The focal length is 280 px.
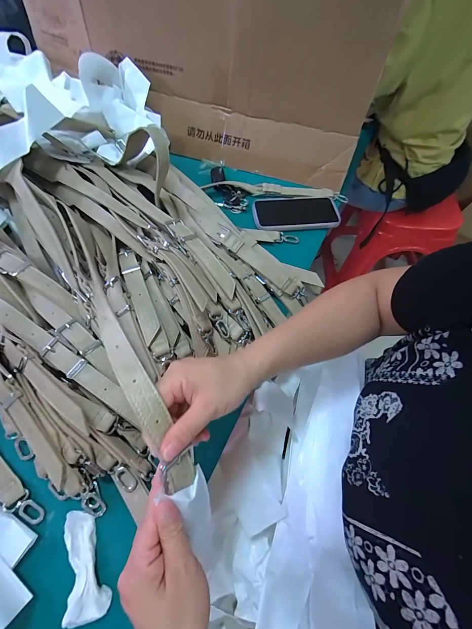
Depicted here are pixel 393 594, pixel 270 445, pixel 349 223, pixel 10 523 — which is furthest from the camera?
pixel 349 223

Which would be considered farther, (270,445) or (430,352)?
(270,445)

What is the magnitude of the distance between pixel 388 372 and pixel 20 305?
0.463 m

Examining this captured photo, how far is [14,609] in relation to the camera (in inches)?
10.73

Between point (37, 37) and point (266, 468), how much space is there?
1077 millimetres

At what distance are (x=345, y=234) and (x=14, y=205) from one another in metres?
1.395

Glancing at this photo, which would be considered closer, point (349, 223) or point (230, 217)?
point (230, 217)

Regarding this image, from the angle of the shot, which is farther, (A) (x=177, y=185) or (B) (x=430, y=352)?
(A) (x=177, y=185)

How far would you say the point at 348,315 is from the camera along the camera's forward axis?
0.329 m

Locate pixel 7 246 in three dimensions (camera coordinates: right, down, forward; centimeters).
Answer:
(-35.4, -10.6, 44.0)

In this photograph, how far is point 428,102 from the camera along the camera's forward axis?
0.668 m

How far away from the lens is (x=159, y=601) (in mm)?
203

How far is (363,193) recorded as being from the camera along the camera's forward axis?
0.905m

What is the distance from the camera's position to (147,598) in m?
0.203

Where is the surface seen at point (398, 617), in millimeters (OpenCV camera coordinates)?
(114, 213, 199)

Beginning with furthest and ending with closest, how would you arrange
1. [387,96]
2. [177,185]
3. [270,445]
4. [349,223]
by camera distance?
[349,223]
[387,96]
[177,185]
[270,445]

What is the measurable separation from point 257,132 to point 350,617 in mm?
826

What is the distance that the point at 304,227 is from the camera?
21.99 inches

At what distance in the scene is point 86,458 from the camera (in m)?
0.328

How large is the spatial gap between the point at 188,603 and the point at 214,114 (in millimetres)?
767

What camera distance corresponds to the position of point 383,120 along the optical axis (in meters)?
0.730

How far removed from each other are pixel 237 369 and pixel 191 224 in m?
0.325

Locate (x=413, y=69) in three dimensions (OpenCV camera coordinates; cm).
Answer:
(35.6, -49.3, 57.1)
